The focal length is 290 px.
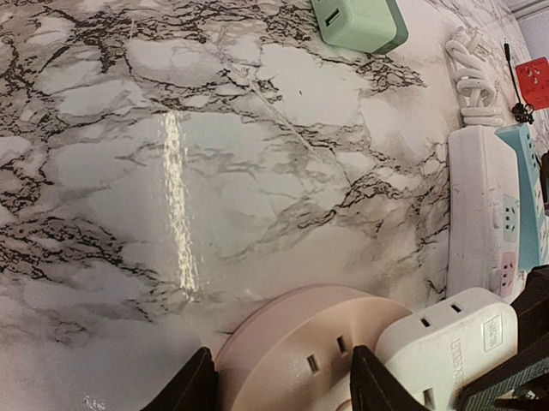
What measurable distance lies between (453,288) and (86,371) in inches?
8.08

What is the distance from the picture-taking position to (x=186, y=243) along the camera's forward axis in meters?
0.101

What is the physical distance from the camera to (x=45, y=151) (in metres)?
0.078

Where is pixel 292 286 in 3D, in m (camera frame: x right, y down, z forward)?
(0.005, 0.032, 0.119)

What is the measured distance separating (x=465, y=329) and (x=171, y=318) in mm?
103

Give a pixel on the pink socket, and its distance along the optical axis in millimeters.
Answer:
(299,351), 86 millimeters

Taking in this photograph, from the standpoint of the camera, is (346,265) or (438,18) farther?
(438,18)

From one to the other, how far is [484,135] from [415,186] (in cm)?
6.4

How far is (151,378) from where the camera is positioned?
9.0cm

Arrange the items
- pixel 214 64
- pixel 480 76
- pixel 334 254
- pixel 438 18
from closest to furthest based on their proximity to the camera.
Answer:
pixel 214 64 < pixel 334 254 < pixel 480 76 < pixel 438 18

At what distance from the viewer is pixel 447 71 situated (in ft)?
0.633

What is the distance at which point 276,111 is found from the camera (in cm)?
12.0

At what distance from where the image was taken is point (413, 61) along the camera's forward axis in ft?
0.557

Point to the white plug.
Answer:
(446, 342)

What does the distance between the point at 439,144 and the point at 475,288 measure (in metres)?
0.118

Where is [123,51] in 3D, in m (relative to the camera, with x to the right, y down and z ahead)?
(-0.061, -0.063, 0.090)

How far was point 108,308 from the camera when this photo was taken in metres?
0.086

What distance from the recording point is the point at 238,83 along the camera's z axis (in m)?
0.112

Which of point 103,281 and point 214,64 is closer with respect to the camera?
point 103,281
